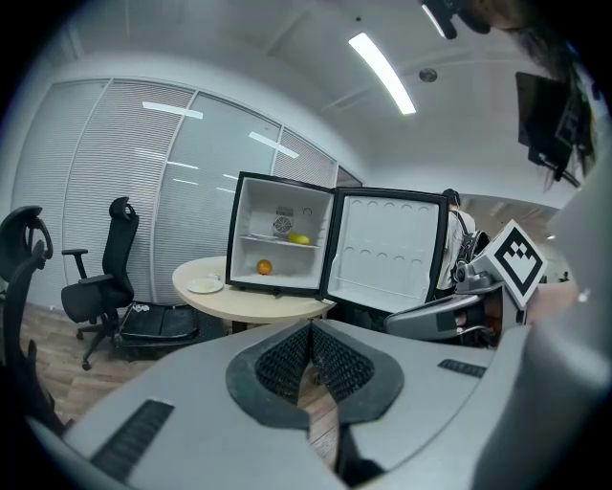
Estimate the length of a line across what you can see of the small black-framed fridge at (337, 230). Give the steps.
Actual size: about 43.4 cm
Edge pixels: (330, 299), (342, 187)
Size in the image = sqrt((342 - 330)^2 + (299 - 187)^2) = 113 px
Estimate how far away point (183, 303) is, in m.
1.054
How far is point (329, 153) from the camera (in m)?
2.067
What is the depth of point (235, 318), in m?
0.389
